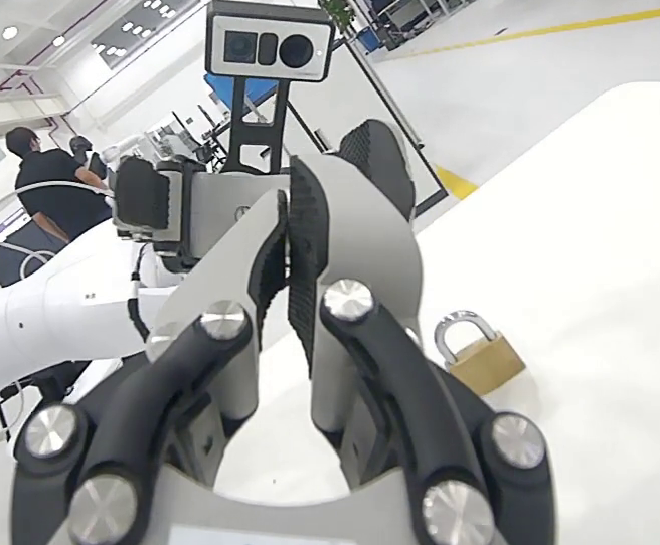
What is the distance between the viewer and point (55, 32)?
17.864ft

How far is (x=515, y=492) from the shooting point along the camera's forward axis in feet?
0.24

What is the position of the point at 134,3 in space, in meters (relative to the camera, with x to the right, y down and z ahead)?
(-2.509, -3.536, 5.540)

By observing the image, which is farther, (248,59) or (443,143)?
(443,143)

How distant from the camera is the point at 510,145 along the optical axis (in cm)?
243.2

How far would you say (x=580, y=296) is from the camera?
36.9 centimetres

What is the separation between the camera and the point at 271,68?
0.741 feet

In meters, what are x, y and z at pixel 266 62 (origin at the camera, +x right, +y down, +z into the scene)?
(-0.029, -0.104, 0.224)

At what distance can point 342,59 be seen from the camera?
1827 mm

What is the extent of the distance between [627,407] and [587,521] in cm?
6.6

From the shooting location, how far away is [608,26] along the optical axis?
2809 millimetres

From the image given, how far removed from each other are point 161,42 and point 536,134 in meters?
5.02

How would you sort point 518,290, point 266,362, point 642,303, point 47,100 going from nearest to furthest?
1. point 642,303
2. point 518,290
3. point 266,362
4. point 47,100

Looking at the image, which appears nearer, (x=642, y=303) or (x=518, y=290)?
(x=642, y=303)

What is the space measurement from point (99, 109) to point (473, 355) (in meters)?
6.46

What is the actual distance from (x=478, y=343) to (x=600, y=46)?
3.01m

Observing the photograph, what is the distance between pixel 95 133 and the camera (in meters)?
5.70

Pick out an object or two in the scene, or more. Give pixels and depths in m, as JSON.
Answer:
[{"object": "small brass padlock", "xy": [482, 361], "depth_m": 0.348}]
